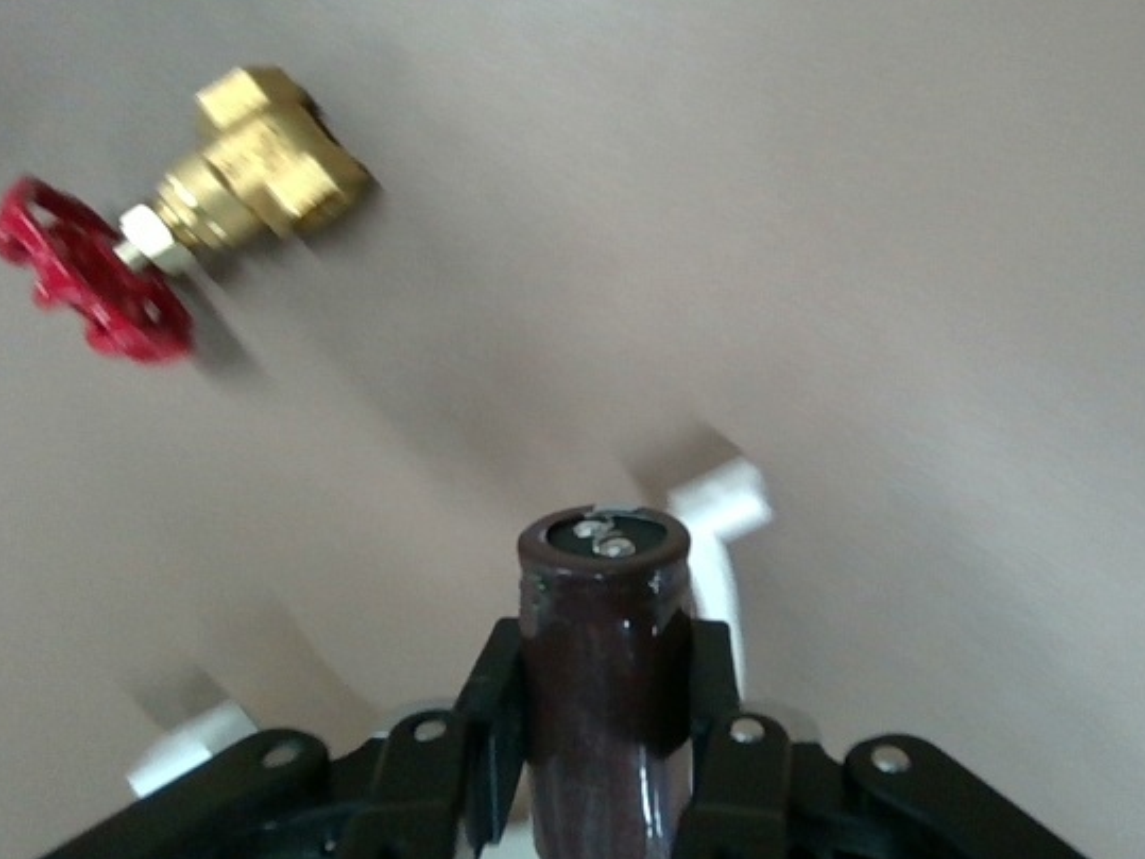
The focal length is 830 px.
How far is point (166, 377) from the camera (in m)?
0.23
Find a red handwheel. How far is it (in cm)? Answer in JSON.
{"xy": [137, 322], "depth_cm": 19.2}
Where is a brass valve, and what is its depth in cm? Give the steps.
Pixel: (268, 173)
Endpoints: (128, 262), (314, 118)
Apparent size = sqrt((314 - 128)**2 + (262 - 118)**2) = 235 px
Real size ~ 5.7 cm
Depth = focal length * real size / apparent size = 830 * 5.7 / 235 = 20.1 cm
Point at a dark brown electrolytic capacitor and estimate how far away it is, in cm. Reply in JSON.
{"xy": [604, 568], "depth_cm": 13.4}
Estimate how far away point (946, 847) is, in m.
0.09
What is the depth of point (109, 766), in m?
0.26
